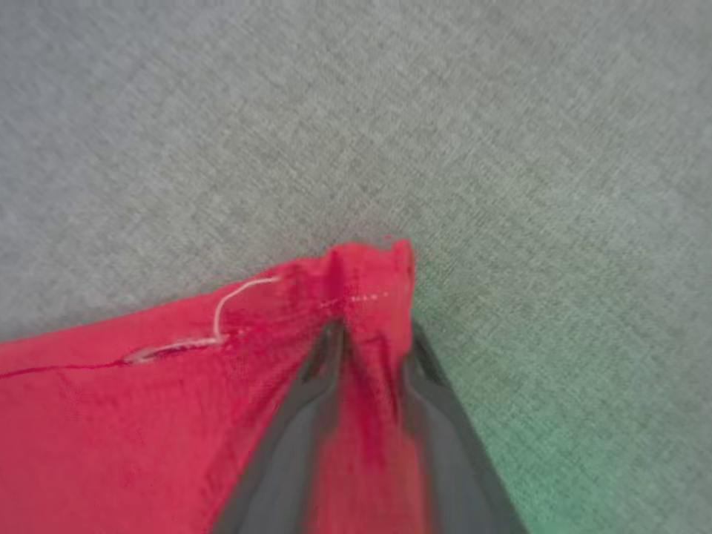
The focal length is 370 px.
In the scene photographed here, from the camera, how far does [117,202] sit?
0.10 m

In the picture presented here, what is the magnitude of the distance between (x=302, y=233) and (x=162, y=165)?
40 millimetres

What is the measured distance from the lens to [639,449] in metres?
0.09

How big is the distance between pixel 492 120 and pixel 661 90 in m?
0.05

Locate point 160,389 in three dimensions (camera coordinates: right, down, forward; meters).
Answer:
(-0.048, 0.030, 0.091)

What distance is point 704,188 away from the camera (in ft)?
0.31

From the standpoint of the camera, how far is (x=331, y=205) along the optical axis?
9.4 centimetres

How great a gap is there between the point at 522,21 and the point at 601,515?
5.09 inches

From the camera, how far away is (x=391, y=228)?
9.3 cm

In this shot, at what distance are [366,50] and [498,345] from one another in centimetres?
8.3

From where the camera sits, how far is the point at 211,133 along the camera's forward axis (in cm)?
9.5

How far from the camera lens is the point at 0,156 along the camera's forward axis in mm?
96

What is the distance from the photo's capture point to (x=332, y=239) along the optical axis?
9.3 cm

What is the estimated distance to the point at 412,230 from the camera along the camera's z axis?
9.3 cm

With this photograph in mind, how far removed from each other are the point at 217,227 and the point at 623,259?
0.343 ft

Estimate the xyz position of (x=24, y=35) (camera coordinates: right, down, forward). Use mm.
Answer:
(-89, -62, 96)

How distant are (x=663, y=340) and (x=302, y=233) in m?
0.10

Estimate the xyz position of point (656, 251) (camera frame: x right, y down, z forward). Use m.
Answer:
(0.079, -0.004, 0.093)
